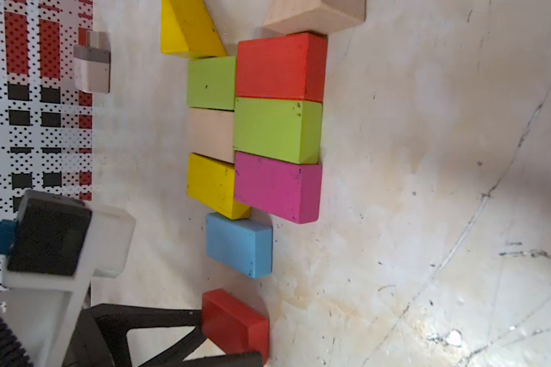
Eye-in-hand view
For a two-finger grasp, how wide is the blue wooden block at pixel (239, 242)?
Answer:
About 3.1 centimetres.
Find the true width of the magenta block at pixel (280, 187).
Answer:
About 2.8 centimetres.
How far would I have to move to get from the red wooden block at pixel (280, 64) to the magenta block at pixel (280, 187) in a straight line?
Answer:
About 6.0 centimetres.
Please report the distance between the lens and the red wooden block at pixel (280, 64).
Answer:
About 19.1 centimetres.
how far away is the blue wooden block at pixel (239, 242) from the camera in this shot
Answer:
About 23.0 centimetres.
